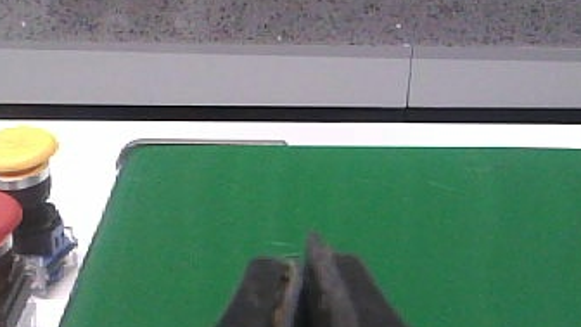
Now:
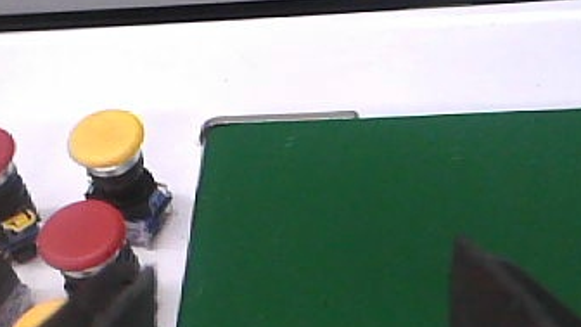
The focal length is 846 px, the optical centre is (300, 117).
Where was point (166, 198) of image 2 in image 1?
[70, 243]
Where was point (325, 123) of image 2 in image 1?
[253, 150]
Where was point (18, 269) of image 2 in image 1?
out of view
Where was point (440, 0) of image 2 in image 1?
[372, 117]
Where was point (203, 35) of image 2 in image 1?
[131, 128]
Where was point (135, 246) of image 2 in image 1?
[27, 294]
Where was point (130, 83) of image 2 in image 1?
hidden
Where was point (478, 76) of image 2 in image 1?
hidden
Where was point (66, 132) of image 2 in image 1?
out of view
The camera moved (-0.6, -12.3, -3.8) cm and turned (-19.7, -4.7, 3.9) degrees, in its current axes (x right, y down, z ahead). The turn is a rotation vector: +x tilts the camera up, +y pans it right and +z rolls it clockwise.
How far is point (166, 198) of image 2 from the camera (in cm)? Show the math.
Match in image 1: (70, 243)
Lens distortion: small
Corrected for the turn = (70, 243) rotated by (19.7, 4.7, -3.9) degrees = (142, -38)
Shift in y = -38 - 198 = -236 px
Pixels from centre = -38 - 117 = -155 px
Depth = (focal length × move down - pixels from centre × move ahead) / shift = (846 × (-12.3) - (-155) × (-3.8)) / (-236) = (-10405.8 - 589) / (-236) = -10994.8 / (-236) = 46.6 cm
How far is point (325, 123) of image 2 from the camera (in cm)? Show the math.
Match in image 1: (253, 150)
Lens distortion: small
Corrected for the turn = (253, 150) rotated by (19.7, 4.7, -3.9) degrees = (315, -148)
Shift in y = -148 - 123 = -271 px
Pixels from centre = -148 - 117 = -265 px
Depth = (focal length × move down - pixels from centre × move ahead) / shift = (846 × (-12.3) - (-265) × (-3.8)) / (-271) = (-10405.8 - 1007) / (-271) = -11412.8 / (-271) = 42.1 cm
